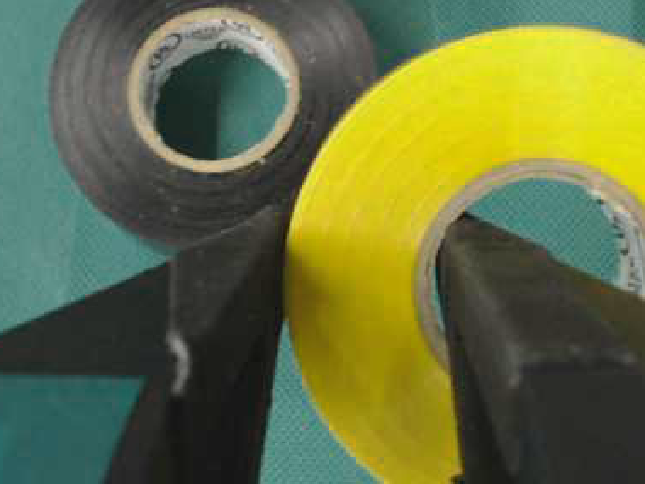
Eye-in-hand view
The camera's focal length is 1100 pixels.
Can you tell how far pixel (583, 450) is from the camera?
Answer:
Depth: 3.1 inches.
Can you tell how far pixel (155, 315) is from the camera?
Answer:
Depth: 4.2 inches.
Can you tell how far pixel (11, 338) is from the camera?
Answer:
Depth: 3.9 inches.
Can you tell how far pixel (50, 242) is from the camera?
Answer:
Depth: 9.8 inches.
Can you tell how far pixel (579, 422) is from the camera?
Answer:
Depth: 3.2 inches.
